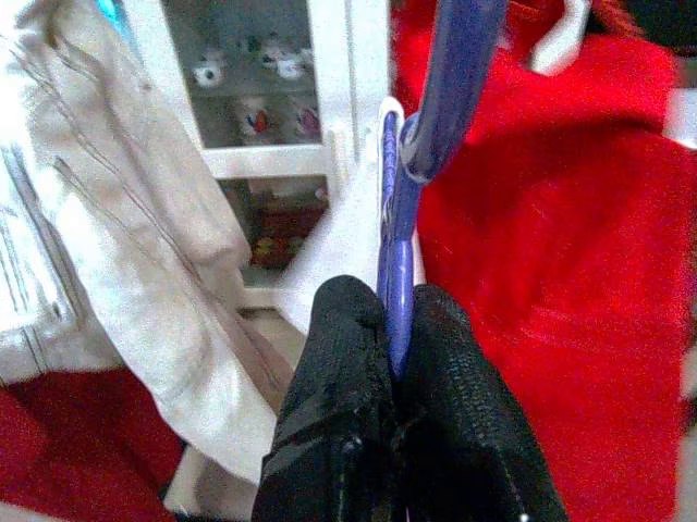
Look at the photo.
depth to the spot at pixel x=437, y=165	61 millimetres.
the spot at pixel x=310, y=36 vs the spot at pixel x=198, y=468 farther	The spot at pixel x=198, y=468.
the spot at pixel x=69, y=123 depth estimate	293 millimetres.
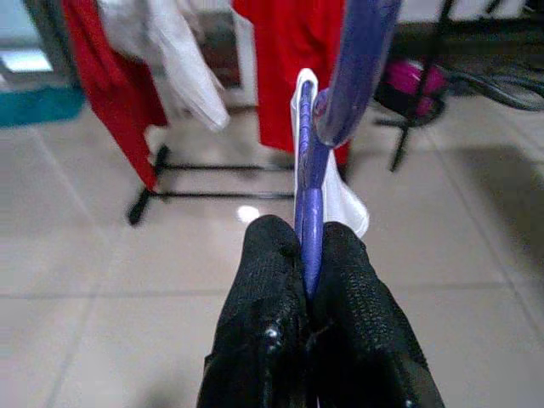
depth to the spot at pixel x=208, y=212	1050 millimetres.
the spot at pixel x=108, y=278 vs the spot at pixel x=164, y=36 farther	The spot at pixel x=108, y=278.
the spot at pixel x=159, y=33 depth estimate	671 millimetres.
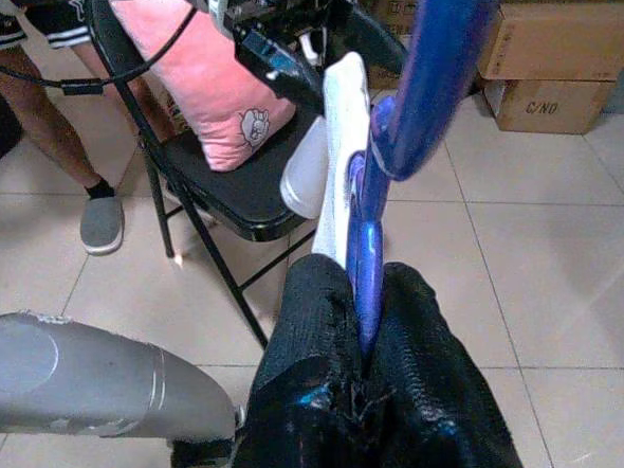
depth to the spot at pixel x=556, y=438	859 millimetres.
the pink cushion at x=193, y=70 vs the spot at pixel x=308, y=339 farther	The pink cushion at x=193, y=70.
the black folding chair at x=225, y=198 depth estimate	822 millimetres.
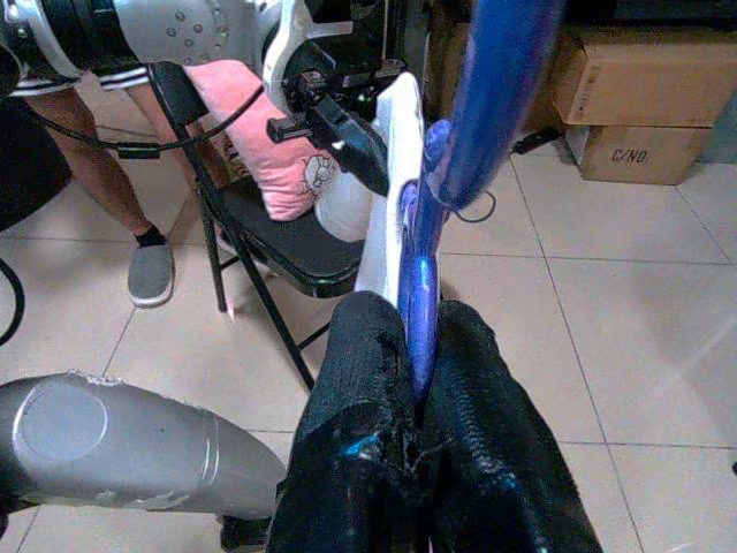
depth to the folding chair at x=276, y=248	838 millimetres.
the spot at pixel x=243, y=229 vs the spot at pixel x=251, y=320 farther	The spot at pixel x=251, y=320.
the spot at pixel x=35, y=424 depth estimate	306 millimetres.
